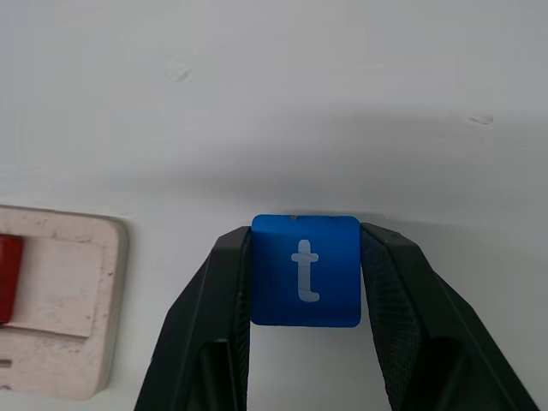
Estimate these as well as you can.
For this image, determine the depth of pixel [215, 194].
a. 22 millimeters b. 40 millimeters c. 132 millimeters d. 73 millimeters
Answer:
c
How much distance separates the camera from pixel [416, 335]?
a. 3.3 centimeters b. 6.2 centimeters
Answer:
b
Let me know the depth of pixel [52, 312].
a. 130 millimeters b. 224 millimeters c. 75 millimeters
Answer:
a
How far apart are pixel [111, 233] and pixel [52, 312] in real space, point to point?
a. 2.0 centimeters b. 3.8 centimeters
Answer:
b
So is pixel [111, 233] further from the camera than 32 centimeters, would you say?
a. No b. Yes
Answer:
a
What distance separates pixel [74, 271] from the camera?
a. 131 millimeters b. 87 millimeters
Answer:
a
